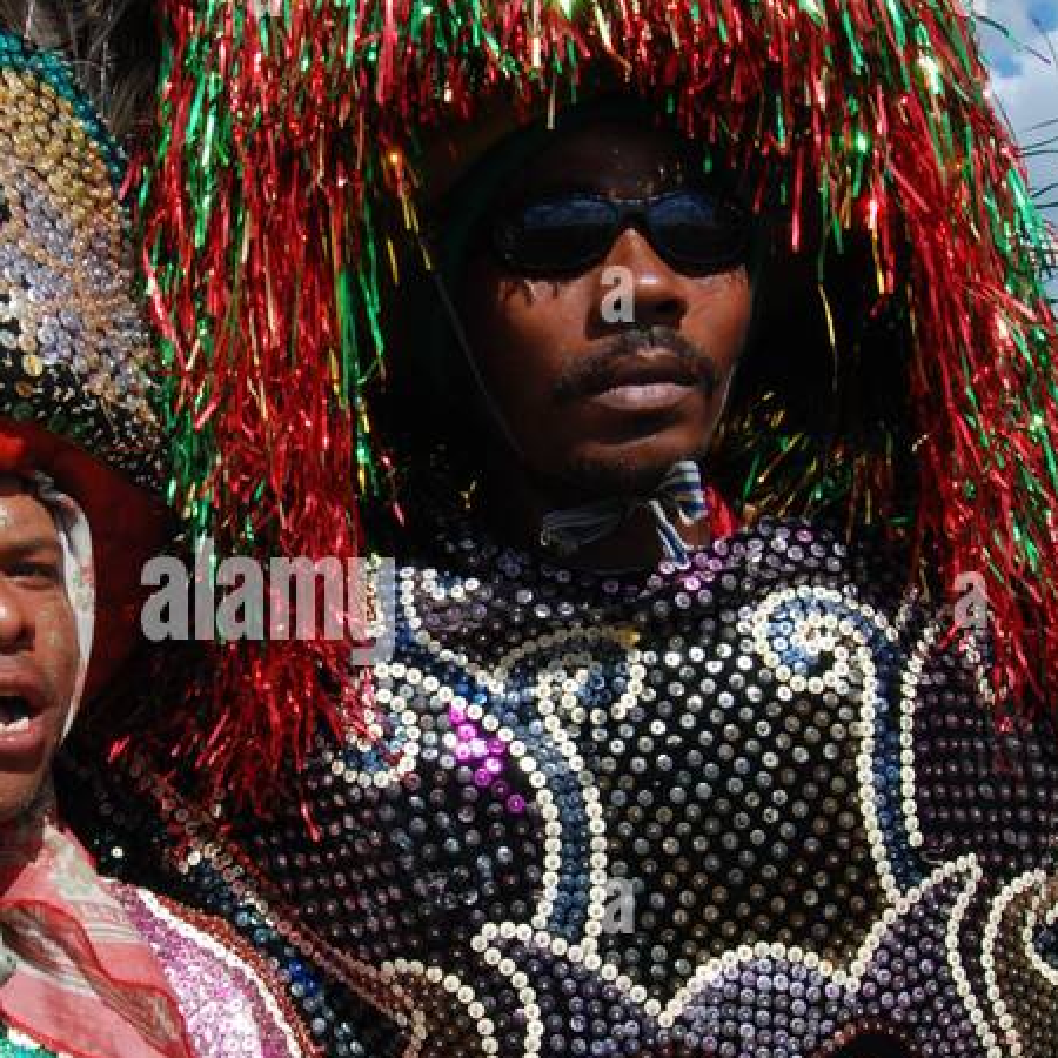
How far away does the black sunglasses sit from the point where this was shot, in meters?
1.29 meters
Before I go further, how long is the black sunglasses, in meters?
0.14 meters
